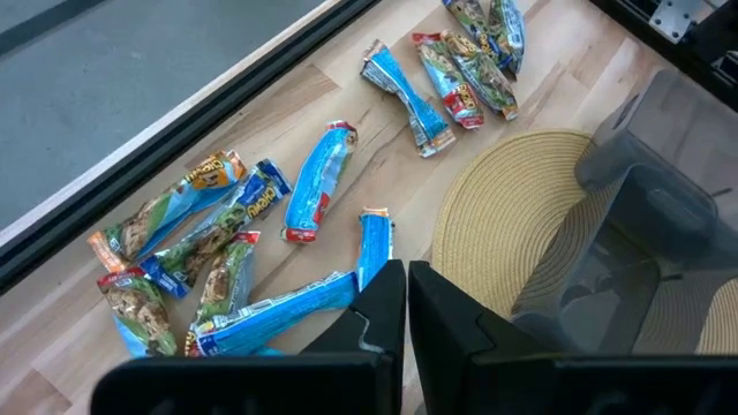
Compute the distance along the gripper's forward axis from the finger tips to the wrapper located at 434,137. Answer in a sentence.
The axial distance from the jaws to the wrapper located at 434,137 is 29.3 cm.
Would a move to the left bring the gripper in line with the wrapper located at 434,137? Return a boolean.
False
